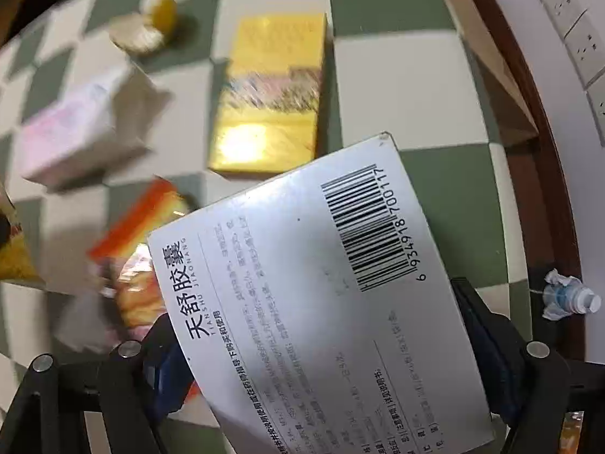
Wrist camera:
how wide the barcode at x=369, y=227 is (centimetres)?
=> about 1.3 cm
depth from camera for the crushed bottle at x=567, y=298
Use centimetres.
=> about 43.5 cm
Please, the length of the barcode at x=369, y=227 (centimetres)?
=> about 2.6 cm
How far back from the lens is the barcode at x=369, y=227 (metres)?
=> about 0.073 m
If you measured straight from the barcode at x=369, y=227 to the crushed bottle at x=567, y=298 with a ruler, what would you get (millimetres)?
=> about 549 mm
